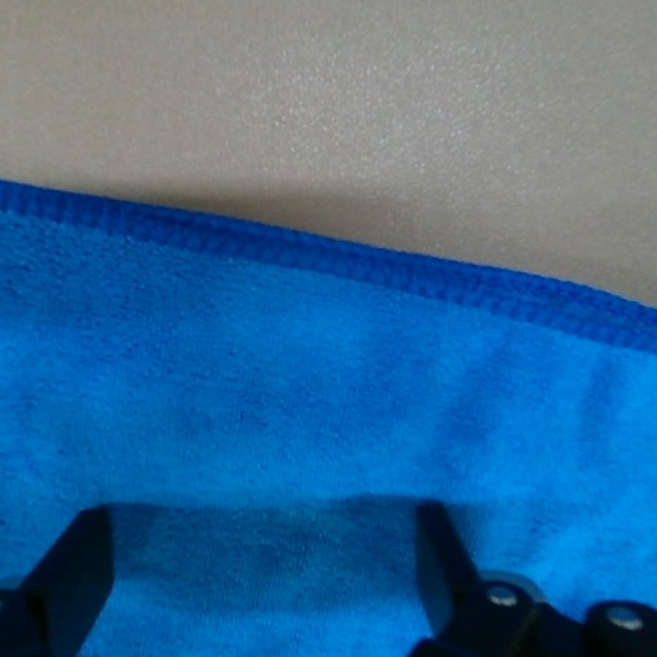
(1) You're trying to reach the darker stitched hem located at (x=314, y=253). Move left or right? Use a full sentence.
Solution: Relative to the gripper, the darker stitched hem located at (x=314, y=253) is on the right.
